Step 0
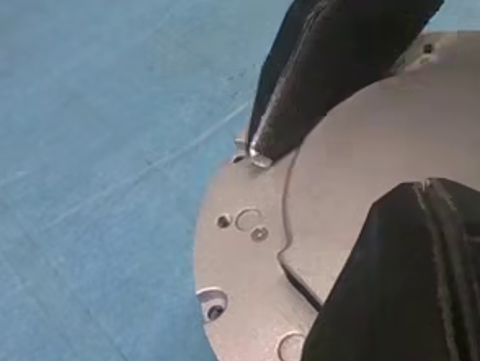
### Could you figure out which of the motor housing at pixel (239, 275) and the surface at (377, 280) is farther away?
The motor housing at pixel (239, 275).

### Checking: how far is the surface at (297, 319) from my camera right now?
About 10.8 cm.

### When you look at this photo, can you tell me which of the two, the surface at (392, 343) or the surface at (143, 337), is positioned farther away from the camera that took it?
The surface at (143, 337).

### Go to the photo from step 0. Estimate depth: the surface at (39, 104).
About 23.2 cm.

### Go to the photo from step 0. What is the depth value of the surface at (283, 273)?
About 11.3 cm.

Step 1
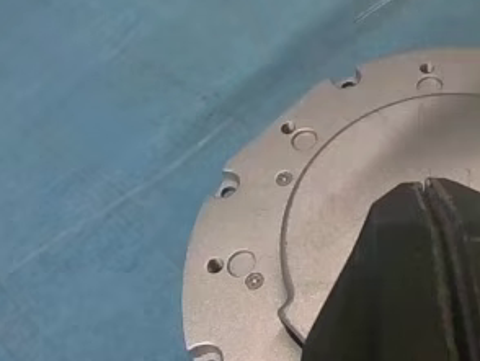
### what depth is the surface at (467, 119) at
About 12.7 cm.

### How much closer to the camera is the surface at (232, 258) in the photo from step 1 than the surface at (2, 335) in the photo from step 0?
4.7 cm.

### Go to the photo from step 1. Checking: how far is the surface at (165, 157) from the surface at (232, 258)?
About 6.7 cm.

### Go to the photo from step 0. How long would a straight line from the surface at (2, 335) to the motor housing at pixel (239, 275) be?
About 8.3 cm.

